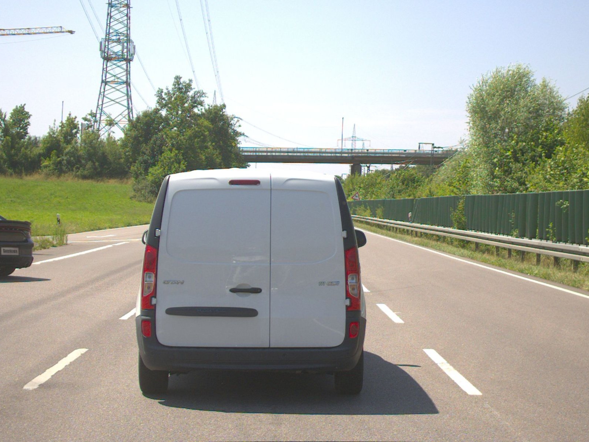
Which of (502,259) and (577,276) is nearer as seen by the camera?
(577,276)

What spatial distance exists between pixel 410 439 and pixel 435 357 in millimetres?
4356

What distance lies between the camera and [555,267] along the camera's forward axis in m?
28.1

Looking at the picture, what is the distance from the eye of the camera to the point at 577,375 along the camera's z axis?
11296 millimetres

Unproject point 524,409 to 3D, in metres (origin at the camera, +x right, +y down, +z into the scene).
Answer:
(1.73, 1.40, 9.45)

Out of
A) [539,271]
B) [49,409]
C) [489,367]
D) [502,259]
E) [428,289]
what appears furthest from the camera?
[502,259]

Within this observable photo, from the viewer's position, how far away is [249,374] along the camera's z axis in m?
9.13

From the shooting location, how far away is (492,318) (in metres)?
17.0

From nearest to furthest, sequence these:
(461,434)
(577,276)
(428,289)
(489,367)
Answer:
(461,434), (489,367), (428,289), (577,276)

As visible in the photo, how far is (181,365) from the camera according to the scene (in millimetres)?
9132

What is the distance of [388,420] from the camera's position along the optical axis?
8869 mm

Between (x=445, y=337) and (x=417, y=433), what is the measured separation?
607cm

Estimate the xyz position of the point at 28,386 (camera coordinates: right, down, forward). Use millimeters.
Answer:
(-2158, 1334, 10242)

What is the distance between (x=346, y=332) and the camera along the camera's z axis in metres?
9.17

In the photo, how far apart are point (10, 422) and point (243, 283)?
1887mm

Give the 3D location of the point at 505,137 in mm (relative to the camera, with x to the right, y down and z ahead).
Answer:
(8534, -3346, 50894)

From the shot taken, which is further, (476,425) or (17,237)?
(17,237)

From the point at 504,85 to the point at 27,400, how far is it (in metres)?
44.6

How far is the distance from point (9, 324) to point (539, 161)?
36.3 meters

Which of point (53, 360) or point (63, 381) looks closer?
point (63, 381)

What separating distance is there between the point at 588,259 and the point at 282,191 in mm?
20126

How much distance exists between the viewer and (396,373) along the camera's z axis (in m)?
11.3

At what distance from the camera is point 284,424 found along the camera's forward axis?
880 cm
